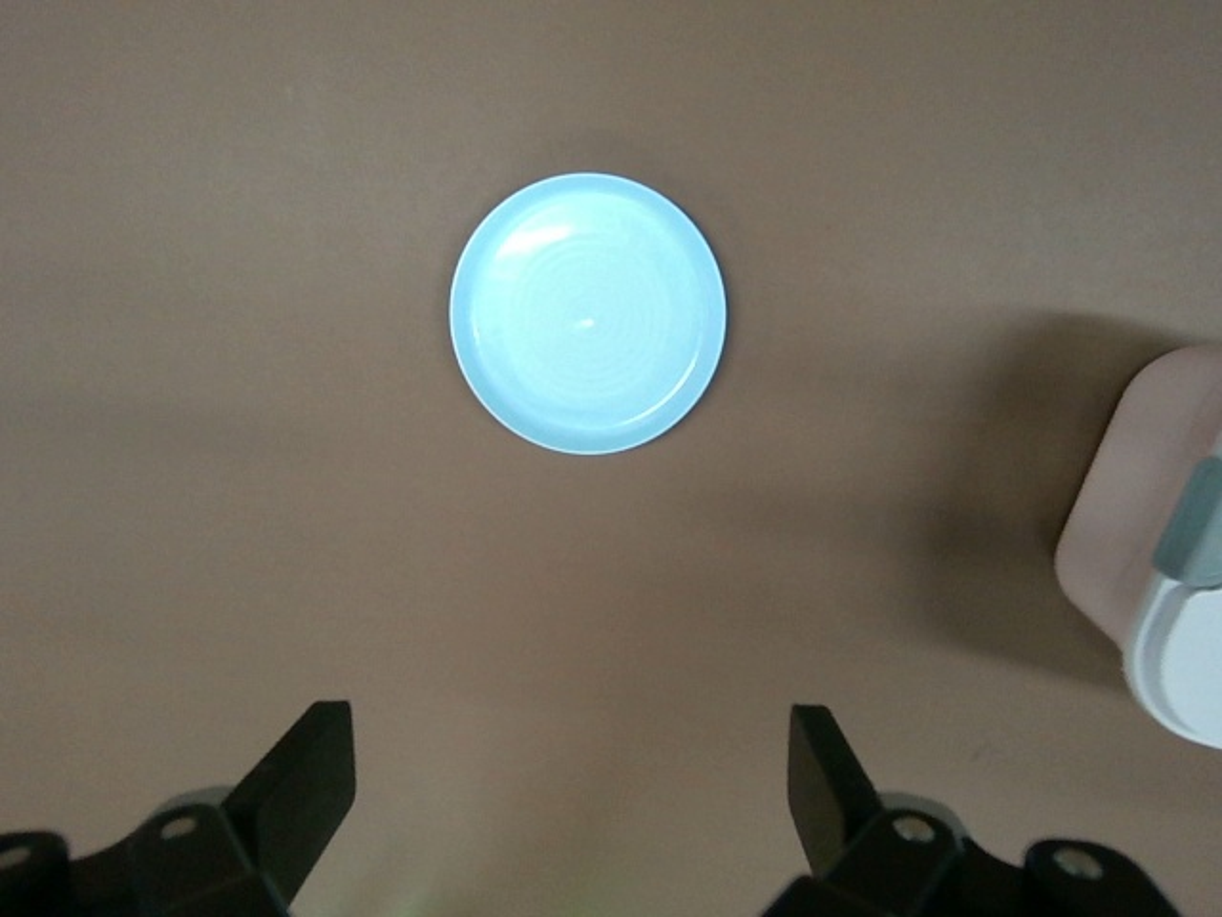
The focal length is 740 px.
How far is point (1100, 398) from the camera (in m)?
0.508
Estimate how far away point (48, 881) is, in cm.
9.6
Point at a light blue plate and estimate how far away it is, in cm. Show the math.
Location: (587, 297)
Endpoints: (588, 174), (588, 453)
Size in pixels = 453 - 174 = 279 px
Physical size ~ 18.5 cm
Distance from the camera = focal length * physical size / size in pixels = 740 * 18.5 / 279 = 49.1 cm
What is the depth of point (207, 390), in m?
0.540
